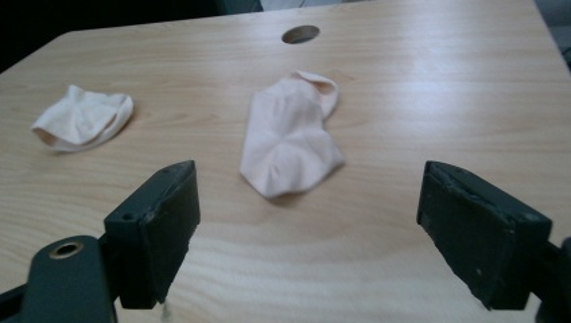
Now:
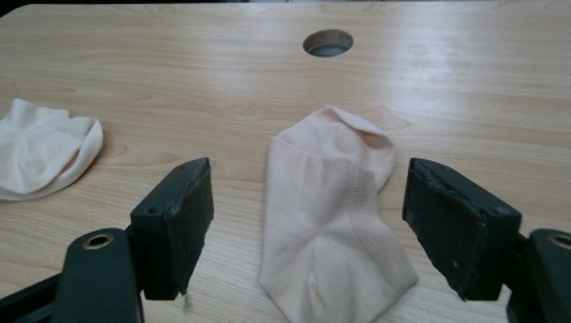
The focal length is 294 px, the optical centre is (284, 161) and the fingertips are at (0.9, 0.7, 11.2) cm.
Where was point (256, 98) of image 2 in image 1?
[244, 74]
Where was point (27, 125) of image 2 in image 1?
[80, 101]
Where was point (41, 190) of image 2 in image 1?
[90, 141]
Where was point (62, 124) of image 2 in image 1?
[104, 99]
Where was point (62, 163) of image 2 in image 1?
[105, 123]
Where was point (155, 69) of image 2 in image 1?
[169, 64]
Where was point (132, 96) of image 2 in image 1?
[153, 82]
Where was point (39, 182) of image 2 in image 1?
[89, 135]
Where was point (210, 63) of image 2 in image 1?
[211, 56]
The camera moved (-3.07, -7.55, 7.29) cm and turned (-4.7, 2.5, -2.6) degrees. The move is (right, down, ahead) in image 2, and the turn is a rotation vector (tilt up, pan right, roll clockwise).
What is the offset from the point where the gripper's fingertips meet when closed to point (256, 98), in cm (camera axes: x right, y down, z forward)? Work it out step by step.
In image 1: (244, 74)
Lens distortion: small
Corrected for the turn = (244, 74) rotated by (4.7, -2.5, 2.6) degrees = (234, 44)
Parallax in y = 44 - 98 = -54 px
Pixels from centre = 44 - 161 = -117 px
Depth = (focal length * move down - pixels from centre * move ahead) / parallax = (294 * (-7.55) - (-117) * 7.29) / (-54) = (-2219.7 - (-852.93)) / (-54) = -1366.77 / (-54) = 25.3 cm
Right of the camera = (x - centre x) * depth / focal length = (256 - 284) * 25.3 / 294 = -2.4 cm
Down from the camera = (y - centre y) * depth / focal length = (98 - 161) * 25.3 / 294 = -5.4 cm
Offset = (right, down, depth) - fingertips = (-2.4, -5.4, 25.3) - (0.9, 0.7, 11.2) = (-3.3, -6.1, 14.1) cm
Between the fingers? no
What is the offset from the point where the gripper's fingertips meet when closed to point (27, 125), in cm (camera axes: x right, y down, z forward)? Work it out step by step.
In image 1: (80, 101)
Lens distortion: small
Corrected for the turn = (80, 101) rotated by (4.7, -2.5, 2.6) degrees = (59, 63)
Parallax in y = 63 - 125 = -62 px
Pixels from centre = 63 - 161 = -98 px
Depth = (focal length * move down - pixels from centre * move ahead) / parallax = (294 * (-7.55) - (-98) * 7.29) / (-62) = (-2219.7 - (-714.42)) / (-62) = -1505.28 / (-62) = 24.3 cm
Right of the camera: about -21.5 cm
Down from the camera: about -3.0 cm
Offset = (right, down, depth) - fingertips = (-21.5, -3.0, 24.3) - (0.9, 0.7, 11.2) = (-22.4, -3.7, 13.1) cm
Between the fingers? no
